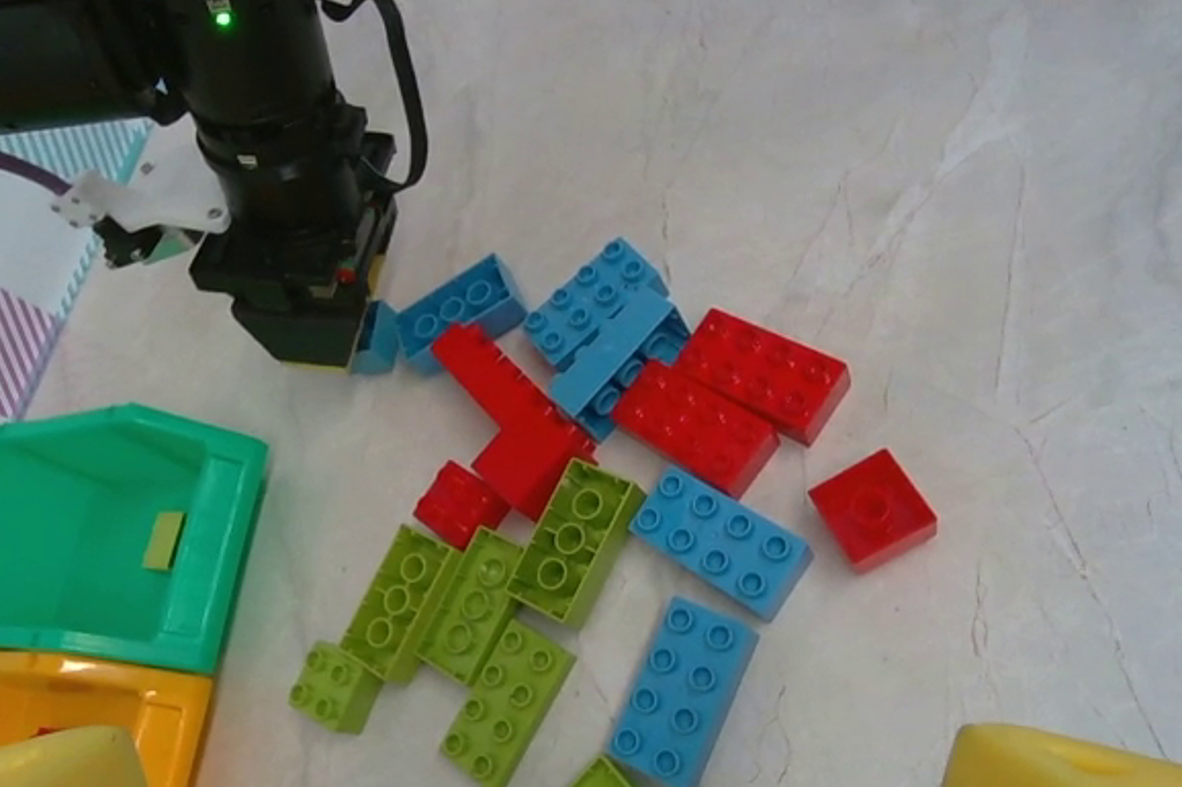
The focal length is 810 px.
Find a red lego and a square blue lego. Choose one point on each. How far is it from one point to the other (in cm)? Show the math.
Red lego: pixel (872, 510), depth: about 28.2 cm
Square blue lego: pixel (696, 663), depth: about 29.3 cm
Offset in the image plane: about 8.2 cm
Depth offset = 29.3 - 28.2 = 1.1 cm
Straight-line distance = sqrt(offset in the image plane^2 + depth offset^2) = sqrt(8.2^2 + 1.1^2) = 8.3 cm
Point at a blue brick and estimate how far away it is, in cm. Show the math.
Pixel: (481, 295)
Edges: (402, 353), (513, 284)
Apparent size = sqrt((513 - 402)^2 + (353 - 284)^2) = 131 px
True size: about 6.6 cm
Depth = focal length * true size / apparent size = 810 * 6.6 / 131 = 40.8 cm
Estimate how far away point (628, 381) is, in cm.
34.8
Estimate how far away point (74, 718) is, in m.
0.443
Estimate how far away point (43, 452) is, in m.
0.451
